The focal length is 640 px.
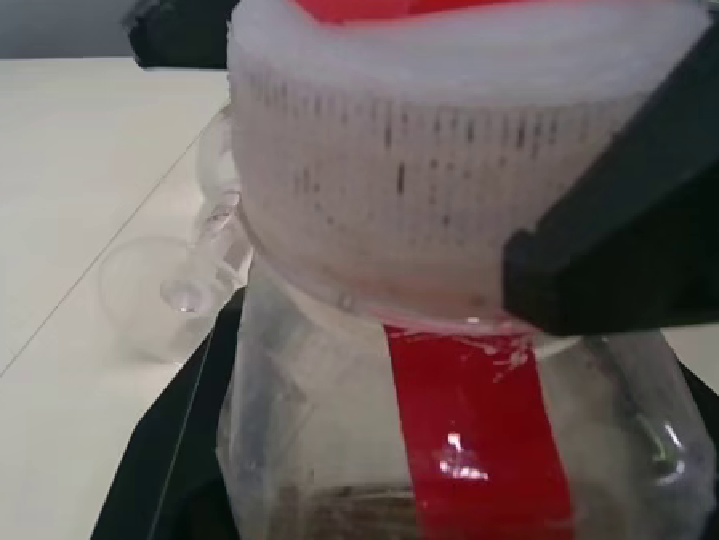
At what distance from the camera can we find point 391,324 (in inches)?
2.51

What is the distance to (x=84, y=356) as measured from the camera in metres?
0.299

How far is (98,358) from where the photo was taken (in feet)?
0.977

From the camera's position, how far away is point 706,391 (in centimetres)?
7.1

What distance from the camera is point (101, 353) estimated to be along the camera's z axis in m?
0.300

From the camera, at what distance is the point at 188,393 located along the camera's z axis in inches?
2.74

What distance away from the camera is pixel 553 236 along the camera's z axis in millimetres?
60
